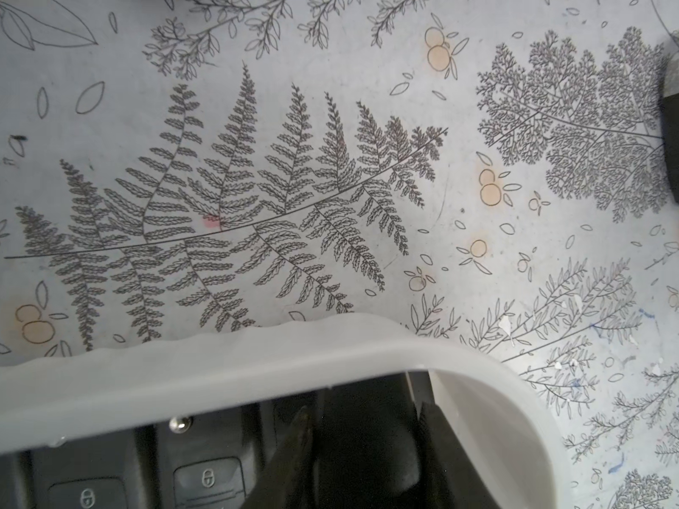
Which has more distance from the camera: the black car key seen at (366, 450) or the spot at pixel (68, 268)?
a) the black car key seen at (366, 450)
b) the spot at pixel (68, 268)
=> b
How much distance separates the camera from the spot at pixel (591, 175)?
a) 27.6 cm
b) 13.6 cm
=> b
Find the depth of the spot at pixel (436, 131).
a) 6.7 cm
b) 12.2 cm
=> b
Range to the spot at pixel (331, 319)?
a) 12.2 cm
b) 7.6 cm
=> a
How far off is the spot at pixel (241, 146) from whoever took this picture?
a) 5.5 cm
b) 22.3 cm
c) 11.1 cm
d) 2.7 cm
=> c
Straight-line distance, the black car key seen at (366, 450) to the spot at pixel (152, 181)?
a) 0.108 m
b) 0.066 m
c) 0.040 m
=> a
